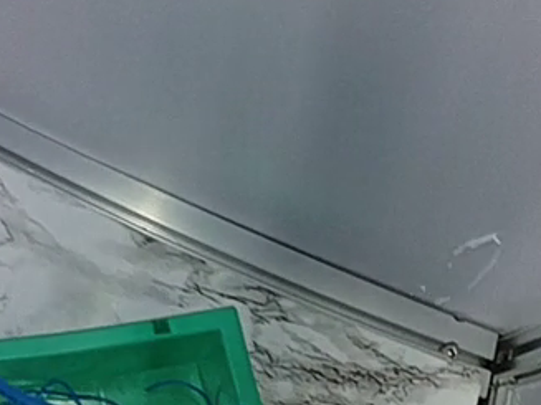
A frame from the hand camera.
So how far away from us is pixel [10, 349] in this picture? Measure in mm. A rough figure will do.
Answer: 218
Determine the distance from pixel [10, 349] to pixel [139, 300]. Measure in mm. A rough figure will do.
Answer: 109
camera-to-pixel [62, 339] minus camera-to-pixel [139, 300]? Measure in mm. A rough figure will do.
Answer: -94
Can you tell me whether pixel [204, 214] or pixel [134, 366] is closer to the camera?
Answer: pixel [134, 366]
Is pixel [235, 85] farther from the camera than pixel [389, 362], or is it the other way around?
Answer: pixel [389, 362]
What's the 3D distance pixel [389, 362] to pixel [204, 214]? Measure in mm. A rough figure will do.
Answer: 149
